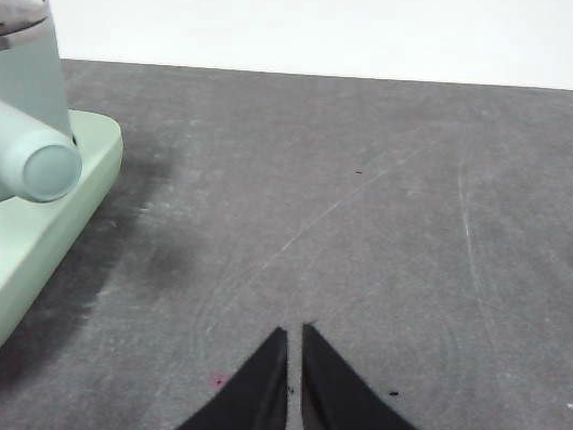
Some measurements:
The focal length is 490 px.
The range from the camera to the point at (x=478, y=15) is 66.1 cm.
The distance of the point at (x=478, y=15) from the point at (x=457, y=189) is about 34.3 cm.
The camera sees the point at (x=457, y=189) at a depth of 44.2 cm.
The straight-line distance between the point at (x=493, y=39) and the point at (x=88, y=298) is 62.5 cm.
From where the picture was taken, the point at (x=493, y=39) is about 67.5 cm away.
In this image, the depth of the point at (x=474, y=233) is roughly 38.1 cm.
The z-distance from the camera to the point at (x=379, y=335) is 28.5 cm.
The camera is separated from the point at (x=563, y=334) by 29.4 cm.
